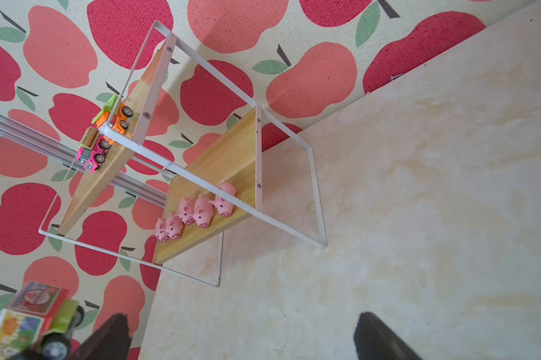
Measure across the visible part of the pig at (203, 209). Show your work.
Actual size ≈ 4.5 cm
Opposite edges: (201, 227), (205, 197)
Apparent size = √((205 − 201)² + (227 − 197)²) = 30 px
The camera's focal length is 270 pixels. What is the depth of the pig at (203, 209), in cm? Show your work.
Distance = focal length × actual size ÷ apparent size = 270 × 4.5 ÷ 30 = 40.5 cm
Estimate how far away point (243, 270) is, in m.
0.562
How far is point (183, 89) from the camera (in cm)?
59.2
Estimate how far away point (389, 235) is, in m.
0.367
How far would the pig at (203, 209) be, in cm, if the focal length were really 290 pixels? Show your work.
Distance = focal length × actual size ÷ apparent size = 290 × 4.5 ÷ 30 = 43.5 cm
